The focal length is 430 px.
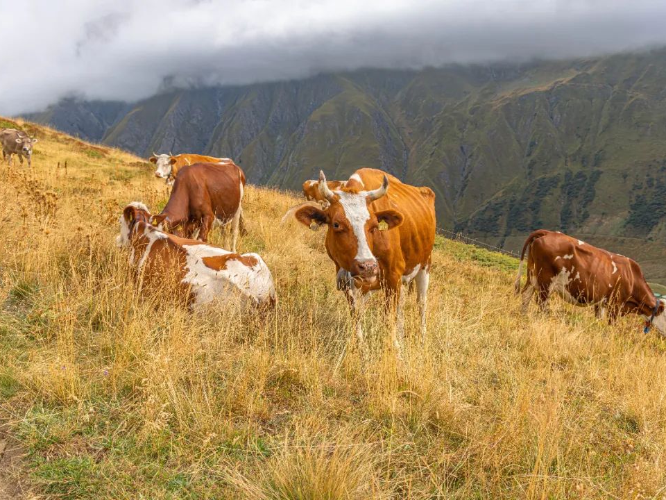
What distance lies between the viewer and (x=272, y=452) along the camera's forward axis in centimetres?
312

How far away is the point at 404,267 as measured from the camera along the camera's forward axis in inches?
232

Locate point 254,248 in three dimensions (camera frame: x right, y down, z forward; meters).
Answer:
(-1.77, -0.02, 9.86)

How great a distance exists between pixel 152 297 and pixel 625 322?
1098 centimetres

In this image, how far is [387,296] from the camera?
5.89 metres

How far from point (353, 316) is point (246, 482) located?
2827 millimetres

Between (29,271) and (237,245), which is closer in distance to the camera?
(29,271)

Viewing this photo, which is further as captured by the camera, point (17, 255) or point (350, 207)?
point (17, 255)

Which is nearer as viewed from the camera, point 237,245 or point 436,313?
point 436,313

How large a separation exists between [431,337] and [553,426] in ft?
7.89

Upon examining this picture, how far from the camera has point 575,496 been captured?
287cm

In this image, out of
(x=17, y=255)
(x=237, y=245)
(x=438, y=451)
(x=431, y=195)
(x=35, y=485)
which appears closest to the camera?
(x=35, y=485)

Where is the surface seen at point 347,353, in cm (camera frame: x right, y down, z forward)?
(15, 110, 462)

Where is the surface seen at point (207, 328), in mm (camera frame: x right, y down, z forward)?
(-1393, 872, 4817)

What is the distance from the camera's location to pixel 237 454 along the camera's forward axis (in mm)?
3131

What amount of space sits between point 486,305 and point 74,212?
8.64 meters

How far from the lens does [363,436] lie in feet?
11.1

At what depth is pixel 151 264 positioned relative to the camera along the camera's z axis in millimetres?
5590

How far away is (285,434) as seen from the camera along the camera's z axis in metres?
3.23

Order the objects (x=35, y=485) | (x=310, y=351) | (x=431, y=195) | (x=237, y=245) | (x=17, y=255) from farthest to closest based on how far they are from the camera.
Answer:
(x=237, y=245) > (x=431, y=195) > (x=17, y=255) > (x=310, y=351) > (x=35, y=485)

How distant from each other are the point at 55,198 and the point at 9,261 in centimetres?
228

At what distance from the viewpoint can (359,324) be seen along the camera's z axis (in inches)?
201

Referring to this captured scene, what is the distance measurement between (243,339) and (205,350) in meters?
0.90
